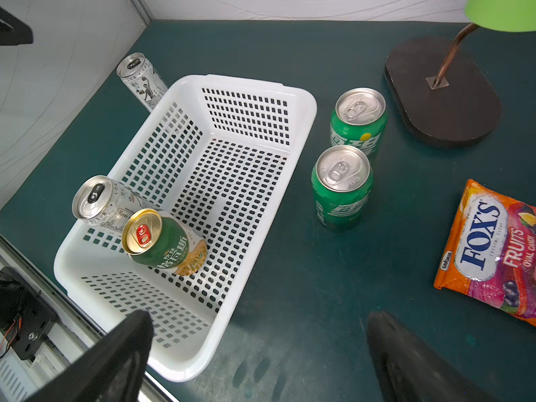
How far must the arm move sideways so the gripper is aligned with the silver-white printed can at (x=135, y=70)?
Answer: 208 millimetres left.
How far away from the fingertips is the basket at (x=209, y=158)?
Answer: Roughly 388 millimetres.
How far is the gold-topped can at (x=162, y=245) from where the picture was taken?
Answer: Roughly 265 millimetres.
Sideways adjustment for the green can at (x=343, y=175)?
Answer: 96 millimetres right.
